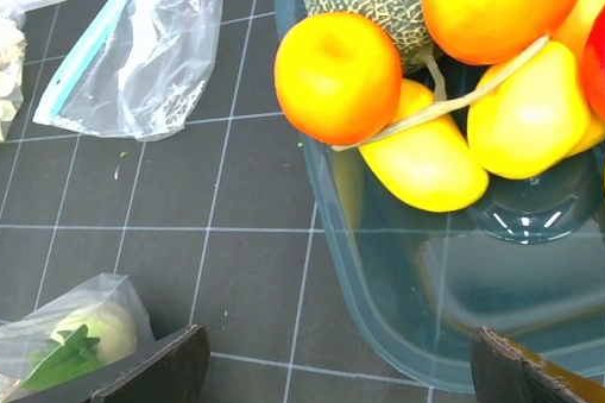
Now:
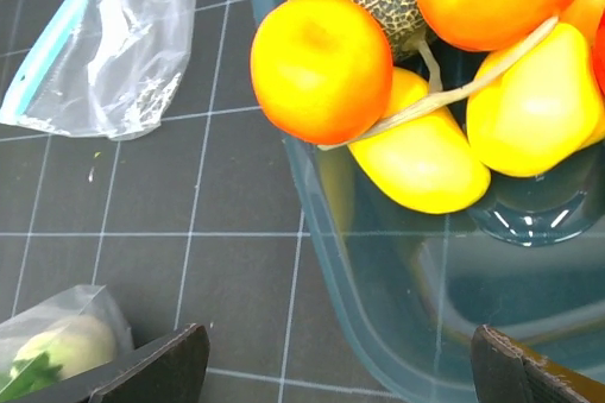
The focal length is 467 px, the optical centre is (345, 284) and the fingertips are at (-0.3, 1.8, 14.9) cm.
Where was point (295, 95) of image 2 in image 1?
[313, 99]
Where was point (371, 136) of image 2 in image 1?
[380, 139]
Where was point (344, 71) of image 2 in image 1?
[359, 79]
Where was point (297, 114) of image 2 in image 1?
[315, 116]
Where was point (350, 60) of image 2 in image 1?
[363, 69]
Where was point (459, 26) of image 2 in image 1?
[462, 42]
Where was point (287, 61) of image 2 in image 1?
[307, 68]
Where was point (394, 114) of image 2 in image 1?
[401, 120]
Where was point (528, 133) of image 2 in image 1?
[521, 139]
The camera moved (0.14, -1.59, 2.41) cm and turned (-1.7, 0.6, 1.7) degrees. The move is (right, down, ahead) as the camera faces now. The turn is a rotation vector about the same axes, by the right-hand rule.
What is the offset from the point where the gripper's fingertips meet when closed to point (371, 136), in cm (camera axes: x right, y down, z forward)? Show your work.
Same point in image 1: (380, 139)
Lens distortion: small
Corrected for the turn = (380, 139) rotated by (1.7, -0.6, -1.7) degrees = (371, 123)
Disparity in y = 123 - 136 = -13 px
Pixels from centre = 123 - 284 = -161 px
Depth = (focal length * move down - pixels from centre * move ahead) / disparity = (467 * (-1.59) - (-161) * 2.41) / (-13) = (-742.53 - (-388.01)) / (-13) = -354.52 / (-13) = 27.3 cm
Right of the camera = (x - centre x) * depth / focal length = (371 - 345) * 27.3 / 467 = 1.5 cm
Down from the camera = (y - centre y) * depth / focal length = (136 - 284) * 27.3 / 467 = -8.7 cm
From the fingertips = (right, down, depth) - fingertips = (1.5, -8.7, 27.3) - (-0.3, 1.8, 14.9) = (1.8, -10.5, 12.4) cm
Would the fingertips close on that exact spot? no
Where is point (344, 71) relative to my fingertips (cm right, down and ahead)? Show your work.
Same point in image 1: (359, 79)
Lens distortion: small
Corrected for the turn = (359, 79) rotated by (1.7, -0.6, -1.7) degrees = (348, 62)
Disparity in y = 62 - 71 = -9 px, too small to triangulate
Depth ~ 22.0 cm
Right of the camera = (x - centre x) * depth / focal length = (344 - 345) * 22.0 / 467 = 0.0 cm
Down from the camera = (y - centre y) * depth / focal length = (71 - 284) * 22.0 / 467 = -10.0 cm
From the fingertips = (right, down, depth) - fingertips = (0.0, -10.0, 22.0) - (-0.3, 1.8, 14.9) = (0.3, -11.8, 7.1) cm
Would the fingertips close on that exact spot? no
